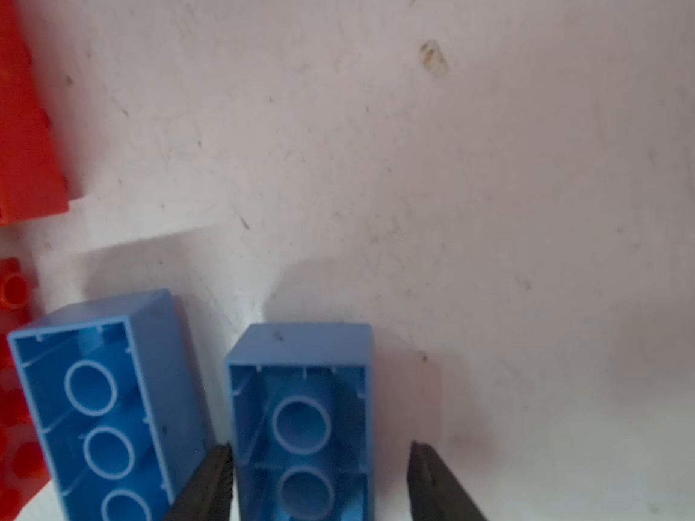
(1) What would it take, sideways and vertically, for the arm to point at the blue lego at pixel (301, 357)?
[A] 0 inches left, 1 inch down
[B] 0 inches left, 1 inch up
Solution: B
